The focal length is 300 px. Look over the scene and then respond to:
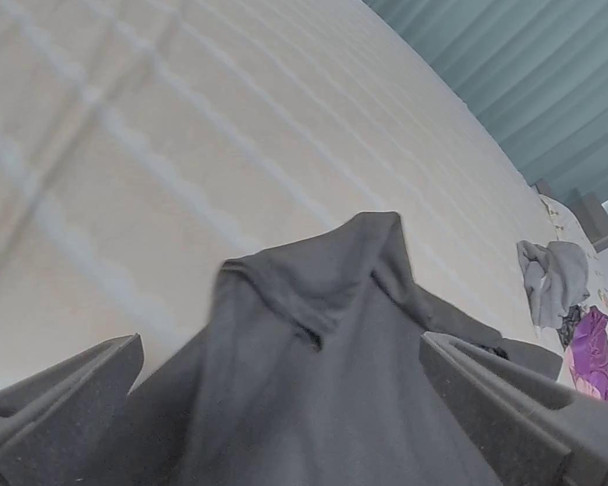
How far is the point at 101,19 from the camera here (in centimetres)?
19.4

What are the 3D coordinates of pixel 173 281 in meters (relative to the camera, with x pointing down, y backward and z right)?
(0.024, -0.168, -0.075)

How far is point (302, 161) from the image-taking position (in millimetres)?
279

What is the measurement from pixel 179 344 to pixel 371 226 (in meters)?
0.173

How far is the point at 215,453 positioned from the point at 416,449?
16.9cm

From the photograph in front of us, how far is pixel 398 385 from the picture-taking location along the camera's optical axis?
234 millimetres

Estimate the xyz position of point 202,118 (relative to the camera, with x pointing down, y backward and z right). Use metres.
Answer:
(-0.101, -0.226, -0.083)

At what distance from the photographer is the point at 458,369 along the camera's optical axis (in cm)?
7.8

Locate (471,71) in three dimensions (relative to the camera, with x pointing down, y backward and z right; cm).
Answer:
(-81.6, -123.9, 85.2)

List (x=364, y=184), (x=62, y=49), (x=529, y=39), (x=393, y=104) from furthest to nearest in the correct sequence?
(x=529, y=39)
(x=393, y=104)
(x=364, y=184)
(x=62, y=49)

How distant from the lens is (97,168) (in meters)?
0.159

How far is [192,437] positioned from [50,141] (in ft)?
0.618

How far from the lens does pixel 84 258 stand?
14.0 cm

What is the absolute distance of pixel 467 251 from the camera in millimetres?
416

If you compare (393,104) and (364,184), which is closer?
(364,184)

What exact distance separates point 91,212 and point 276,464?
17.8 centimetres

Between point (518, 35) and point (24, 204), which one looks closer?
point (24, 204)

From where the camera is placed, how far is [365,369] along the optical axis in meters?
0.220

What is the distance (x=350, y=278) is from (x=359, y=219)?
5.6 cm

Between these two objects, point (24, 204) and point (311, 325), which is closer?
point (24, 204)

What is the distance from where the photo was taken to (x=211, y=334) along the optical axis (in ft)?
0.529

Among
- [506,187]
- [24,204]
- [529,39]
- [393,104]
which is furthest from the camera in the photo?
[529,39]

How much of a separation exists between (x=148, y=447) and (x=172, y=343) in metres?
0.055
